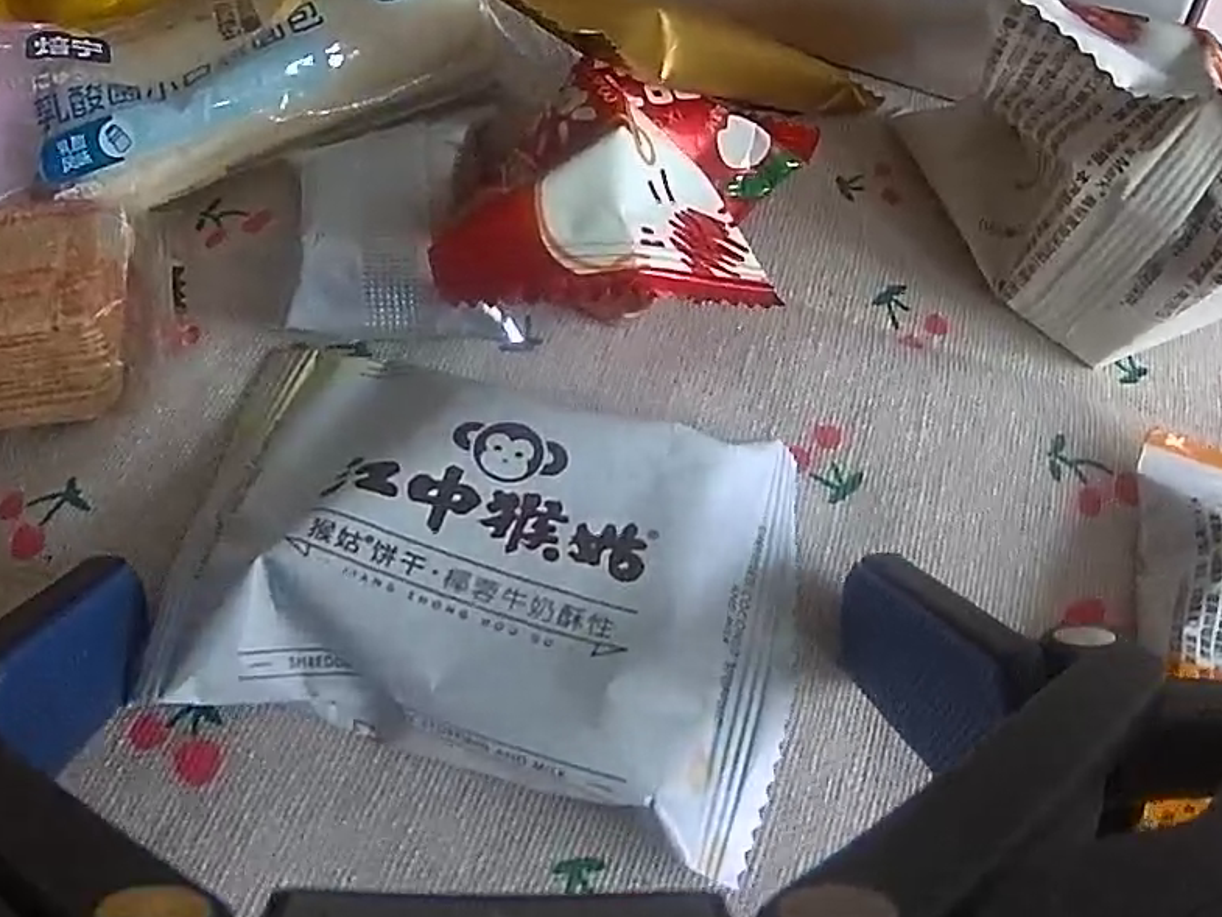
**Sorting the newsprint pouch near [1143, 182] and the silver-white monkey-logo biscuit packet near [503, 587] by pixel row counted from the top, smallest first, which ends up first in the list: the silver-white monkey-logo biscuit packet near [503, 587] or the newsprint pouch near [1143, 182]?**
the newsprint pouch

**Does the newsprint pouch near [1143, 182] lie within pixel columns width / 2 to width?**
yes

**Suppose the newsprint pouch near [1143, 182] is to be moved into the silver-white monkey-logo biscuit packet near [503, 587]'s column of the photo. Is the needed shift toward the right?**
no

